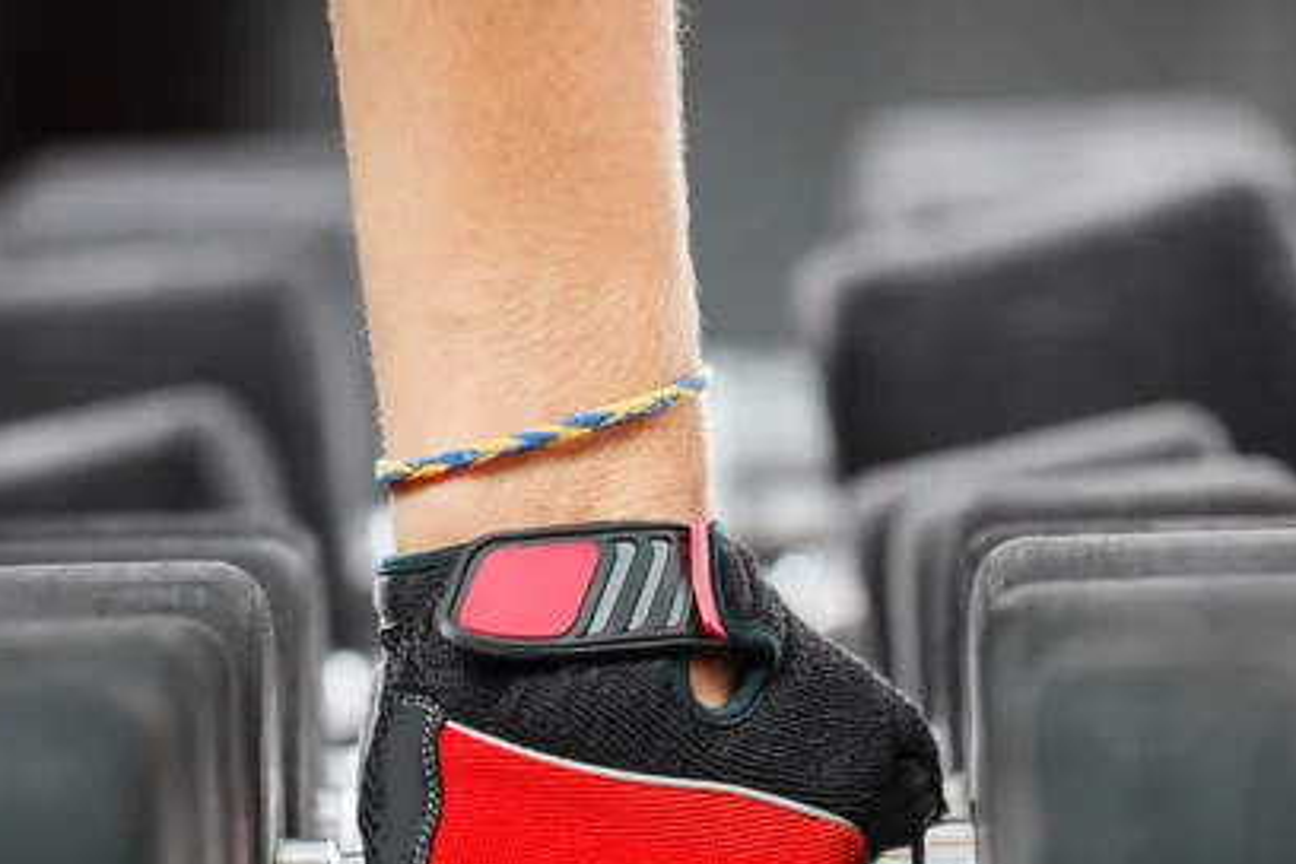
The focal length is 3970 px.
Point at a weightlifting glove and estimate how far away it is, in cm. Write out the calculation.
Position in the image: (621, 725)
Endpoints: (379, 700), (932, 757)
Size in the image = sqrt((932 - 379)**2 + (757 - 700)**2) = 556 px
Real size ~ 10.0 cm
Distance from the camera = focal length * real size / size in the image = 3970 * 10.0 / 556 = 71.4 cm
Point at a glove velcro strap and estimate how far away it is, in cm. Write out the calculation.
Position in the image: (586, 592)
Endpoints: (439, 605), (716, 582)
Size in the image = sqrt((716 - 439)**2 + (605 - 582)**2) = 278 px
Real size ~ 4.9 cm
Distance from the camera = focal length * real size / size in the image = 3970 * 4.9 / 278 = 70.0 cm
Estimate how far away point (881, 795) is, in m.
0.725
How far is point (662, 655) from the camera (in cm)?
70.8
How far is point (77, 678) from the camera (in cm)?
62.7
